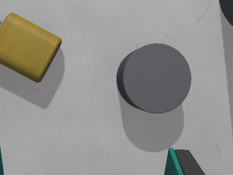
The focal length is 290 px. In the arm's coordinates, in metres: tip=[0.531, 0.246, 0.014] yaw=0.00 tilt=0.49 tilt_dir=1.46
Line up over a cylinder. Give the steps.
Cylinder: pixel (154, 78)
Where the gripper would land: (79, 136)
Gap right in the image ≈ 0.040 m
Gap up in the image ≈ 0.037 m
Image right, in the arm's axes = (cos(yaw), sin(yaw)) = (cos(0.00), sin(0.00)) = (1.000, 0.000)
Image up, in the arm's axes = (-sin(yaw), cos(yaw)) = (0.000, 1.000)
Move = gap right × image right + gap up × image up = 0.040 × (1.000, 0.000) + 0.037 × (0.000, 1.000) = (0.040, 0.037) m
Goal = tip + move = (0.531, 0.246) + (0.040, 0.037) = (0.571, 0.283) m
Distance to move = √(0.040² + 0.037²) = 0.054 m
Lined up to begin with (within 0.02 m)? 0.054 ≥ 0.02, so no
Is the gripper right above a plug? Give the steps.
Plug: pixel (22, 46)
Where the gripper would land: (79, 136)
Gap right in the image ≈ -0.033 m
Gap up in the image ≈ 0.053 m
Image right, in the arm's axes = (cos(yaw), sin(yaw)) = (cos(0.00), sin(0.00)) = (1.000, 0.000)
Image up, in the arm's axes = (-sin(yaw), cos(yaw)) = (0.000, 1.000)
Move = gap right × image right + gap up × image up = -0.033 × (1.000, 0.000) + 0.053 × (0.000, 1.000) = (-0.033, 0.053) m
Goal = tip + move = (0.531, 0.246) + (-0.033, 0.053) = (0.498, 0.299) m
Distance to move = √((-0.033)² + 0.053²) = 0.062 m
Lined up (within 0.02 m)? 0.062 ≥ 0.02, so no
